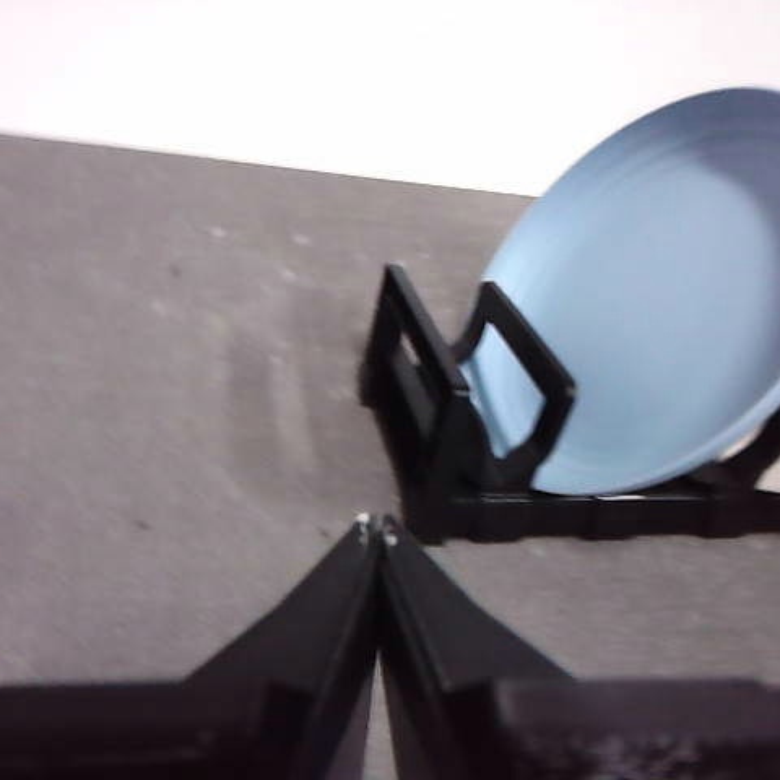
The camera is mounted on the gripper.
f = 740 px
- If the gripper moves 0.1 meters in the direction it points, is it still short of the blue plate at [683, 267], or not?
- Yes
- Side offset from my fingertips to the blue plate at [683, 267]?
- 0.144 meters right or so.
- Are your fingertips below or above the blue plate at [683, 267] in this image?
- The fingertips appear below the blue plate at [683, 267] in the image.
